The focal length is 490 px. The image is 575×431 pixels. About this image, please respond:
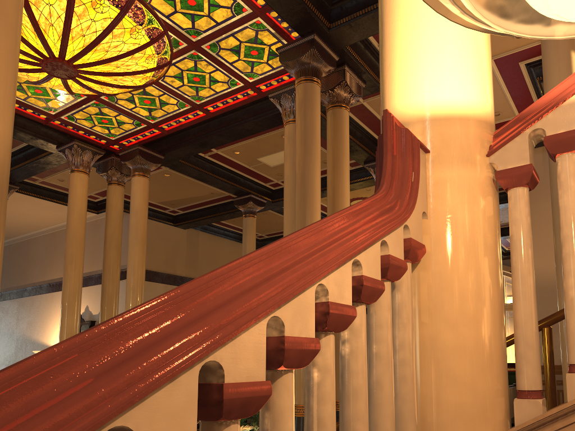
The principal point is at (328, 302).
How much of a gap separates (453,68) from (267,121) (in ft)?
26.9

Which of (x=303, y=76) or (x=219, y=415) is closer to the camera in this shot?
(x=219, y=415)

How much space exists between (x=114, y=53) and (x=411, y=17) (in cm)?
670

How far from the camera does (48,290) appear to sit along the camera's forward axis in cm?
1649

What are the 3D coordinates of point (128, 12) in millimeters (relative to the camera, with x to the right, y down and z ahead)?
(-2596, -3739, 6282)

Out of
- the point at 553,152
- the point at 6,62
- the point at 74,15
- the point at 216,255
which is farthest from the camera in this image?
the point at 216,255

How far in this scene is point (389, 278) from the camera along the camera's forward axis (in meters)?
1.13

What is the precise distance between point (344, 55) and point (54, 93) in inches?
203

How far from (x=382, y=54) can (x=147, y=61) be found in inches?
270

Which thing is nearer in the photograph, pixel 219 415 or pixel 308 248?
pixel 219 415

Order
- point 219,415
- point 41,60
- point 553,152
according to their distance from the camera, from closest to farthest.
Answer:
1. point 219,415
2. point 553,152
3. point 41,60

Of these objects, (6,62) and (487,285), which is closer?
(487,285)

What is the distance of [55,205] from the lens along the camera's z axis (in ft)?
47.9

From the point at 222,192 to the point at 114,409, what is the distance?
13.6 metres

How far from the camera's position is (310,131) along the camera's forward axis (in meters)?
6.70

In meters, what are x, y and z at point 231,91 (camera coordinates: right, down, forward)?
(-1.70, -3.67, 8.48)

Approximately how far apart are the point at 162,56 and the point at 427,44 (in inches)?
279

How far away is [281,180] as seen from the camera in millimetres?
12633

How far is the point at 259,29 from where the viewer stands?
274 inches

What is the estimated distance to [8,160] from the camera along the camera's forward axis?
335 centimetres

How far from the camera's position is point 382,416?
109cm

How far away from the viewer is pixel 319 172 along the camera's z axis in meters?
6.74

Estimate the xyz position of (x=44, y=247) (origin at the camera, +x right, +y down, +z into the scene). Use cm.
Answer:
(-979, -190, 1694)
